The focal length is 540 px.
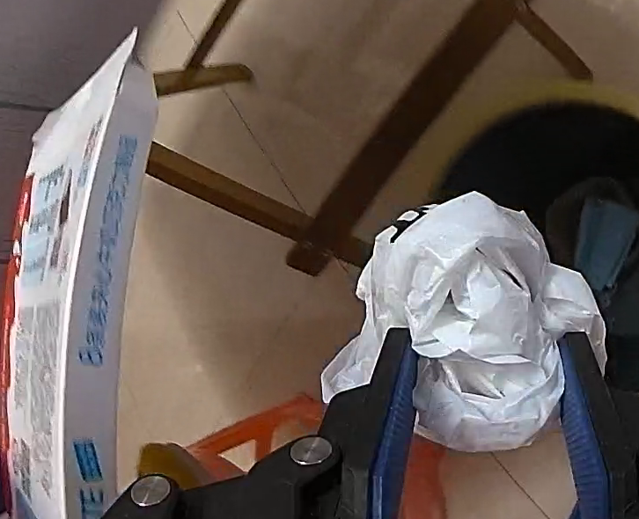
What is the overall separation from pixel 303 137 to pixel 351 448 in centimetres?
87.1

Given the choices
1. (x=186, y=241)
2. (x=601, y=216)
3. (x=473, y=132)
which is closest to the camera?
(x=473, y=132)

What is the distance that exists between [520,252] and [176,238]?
1.174 metres

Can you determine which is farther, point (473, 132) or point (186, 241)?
point (186, 241)

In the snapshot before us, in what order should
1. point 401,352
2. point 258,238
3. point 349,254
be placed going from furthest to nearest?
point 258,238 → point 349,254 → point 401,352

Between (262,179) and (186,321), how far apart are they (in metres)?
0.404

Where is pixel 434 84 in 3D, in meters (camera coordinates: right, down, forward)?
(0.114, -0.181, 0.529)

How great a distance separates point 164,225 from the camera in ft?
4.118

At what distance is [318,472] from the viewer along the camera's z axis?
0.076m

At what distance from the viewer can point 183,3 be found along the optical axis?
1.296 m

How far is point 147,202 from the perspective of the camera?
1.318 m

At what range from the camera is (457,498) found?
68.9 centimetres

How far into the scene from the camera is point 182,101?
1.208m

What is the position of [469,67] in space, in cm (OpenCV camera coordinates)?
(14.9, -19.9, 51.4)

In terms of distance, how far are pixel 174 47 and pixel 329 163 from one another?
2.329 ft

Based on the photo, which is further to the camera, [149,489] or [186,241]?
[186,241]

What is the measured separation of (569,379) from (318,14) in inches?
36.57

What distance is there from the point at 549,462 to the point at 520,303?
1.965 ft

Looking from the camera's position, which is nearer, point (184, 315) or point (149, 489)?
point (149, 489)

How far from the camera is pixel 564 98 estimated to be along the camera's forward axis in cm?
32.1

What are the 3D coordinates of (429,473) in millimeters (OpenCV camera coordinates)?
(137, 299, 696)

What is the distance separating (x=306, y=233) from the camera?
646 millimetres

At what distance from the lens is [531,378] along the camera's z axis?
0.096m
